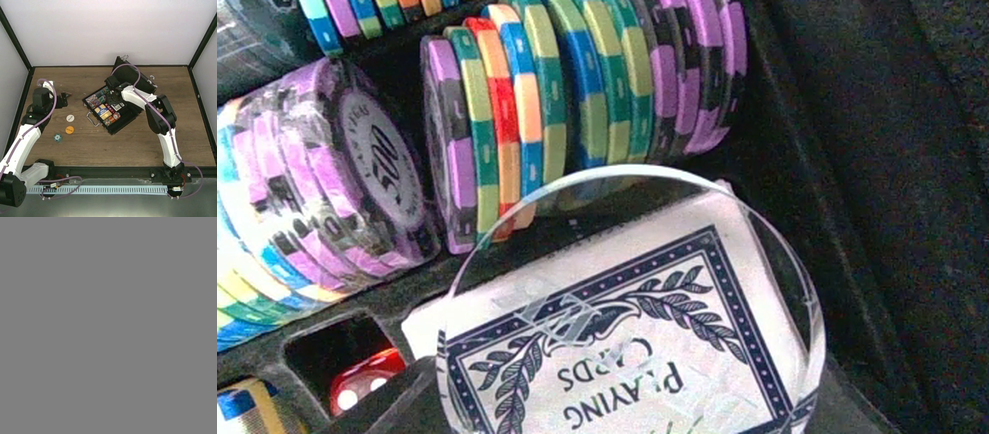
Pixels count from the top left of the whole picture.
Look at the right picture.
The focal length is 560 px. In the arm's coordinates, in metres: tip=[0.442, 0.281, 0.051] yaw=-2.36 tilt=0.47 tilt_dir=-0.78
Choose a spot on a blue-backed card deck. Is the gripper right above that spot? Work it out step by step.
Blue-backed card deck: at (426, 330)
Where the gripper would land: (630, 388)
Error right in the picture ≈ -0.037 m
Error up in the picture ≈ 0.008 m
Picture right, in the arm's axes = (cos(yaw), sin(yaw)) = (cos(-2.36), sin(-2.36)) = (-0.710, -0.704)
Picture up, in the arm's axes = (-sin(yaw), cos(yaw)) = (0.704, -0.710)
Move = error right × picture right + error up × picture up = -0.037 × (-0.710, -0.704) + 0.008 × (0.704, -0.710) = (0.032, 0.020) m
Goal = tip + move = (0.442, 0.281) + (0.032, 0.020) = (0.474, 0.301) m
Distance to move = √(0.032² + 0.020²) = 0.038 m
Lined up (within 0.02 m)? 0.038 ≥ 0.02, so no
